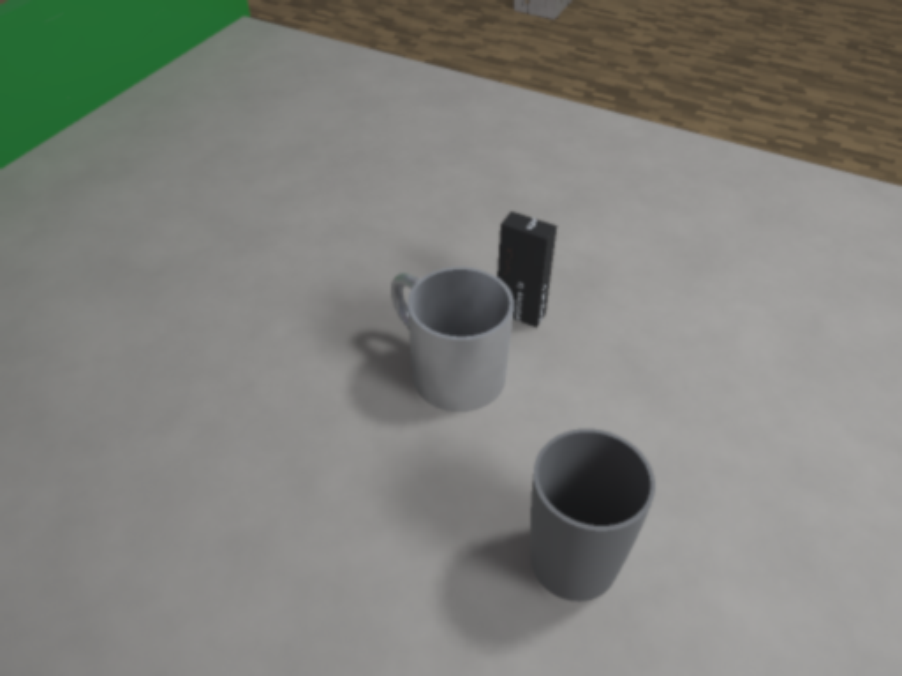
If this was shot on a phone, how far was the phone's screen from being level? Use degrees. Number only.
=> 44
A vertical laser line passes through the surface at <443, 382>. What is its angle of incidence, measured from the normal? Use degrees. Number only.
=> 89
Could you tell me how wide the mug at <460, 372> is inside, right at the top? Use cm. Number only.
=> 7
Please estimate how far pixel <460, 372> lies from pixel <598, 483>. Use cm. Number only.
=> 12
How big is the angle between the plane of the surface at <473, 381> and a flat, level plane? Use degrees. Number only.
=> 89
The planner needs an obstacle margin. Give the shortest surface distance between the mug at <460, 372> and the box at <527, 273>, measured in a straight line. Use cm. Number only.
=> 4
